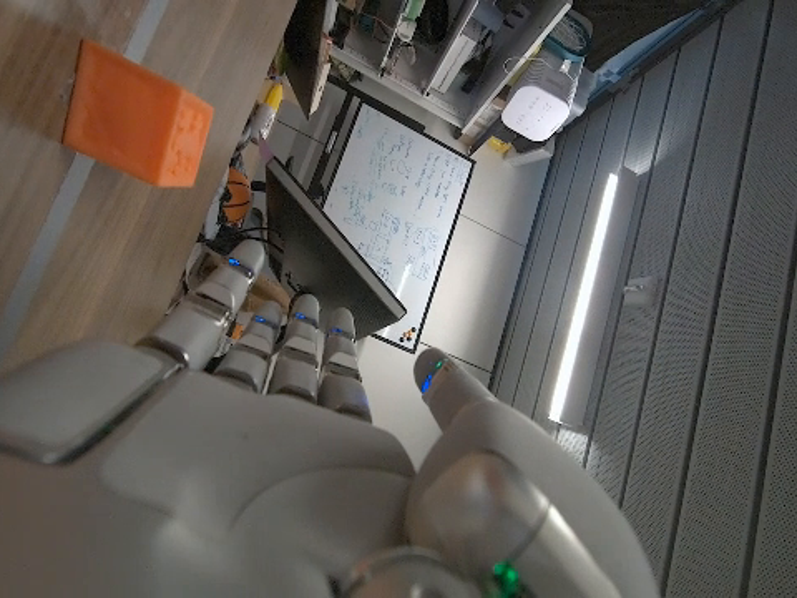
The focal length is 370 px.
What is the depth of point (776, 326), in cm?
112.9
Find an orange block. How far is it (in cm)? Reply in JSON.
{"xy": [136, 122], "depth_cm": 20.9}
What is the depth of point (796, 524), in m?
0.95
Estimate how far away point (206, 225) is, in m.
0.66
